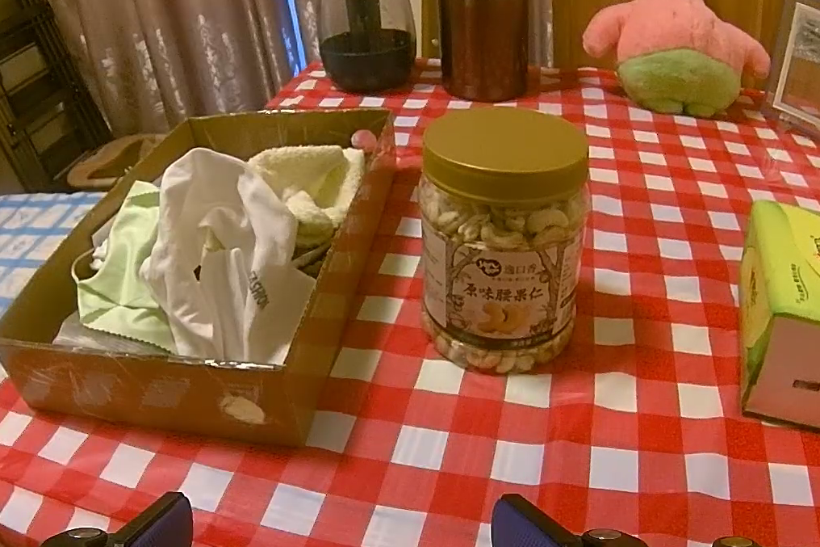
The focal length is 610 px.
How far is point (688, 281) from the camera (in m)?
0.391
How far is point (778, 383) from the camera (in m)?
0.272
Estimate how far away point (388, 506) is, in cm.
30.6
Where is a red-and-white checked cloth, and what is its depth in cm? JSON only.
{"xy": [345, 527], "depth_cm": 29.9}
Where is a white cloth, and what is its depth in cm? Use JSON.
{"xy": [224, 224], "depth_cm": 36.8}
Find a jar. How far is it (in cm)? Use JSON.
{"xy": [503, 184], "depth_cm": 28.1}
